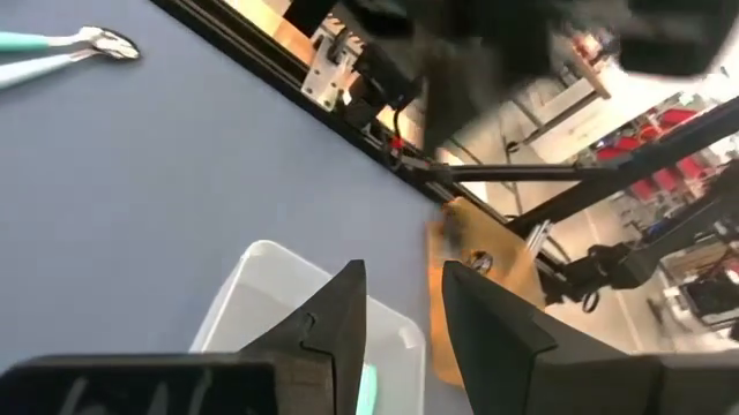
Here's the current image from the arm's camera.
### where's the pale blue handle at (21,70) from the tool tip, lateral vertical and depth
left 28.8 centimetres, up 6.0 centimetres, forward 21.5 centimetres

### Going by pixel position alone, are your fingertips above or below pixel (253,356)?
above

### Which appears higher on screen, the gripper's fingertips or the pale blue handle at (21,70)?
the pale blue handle at (21,70)

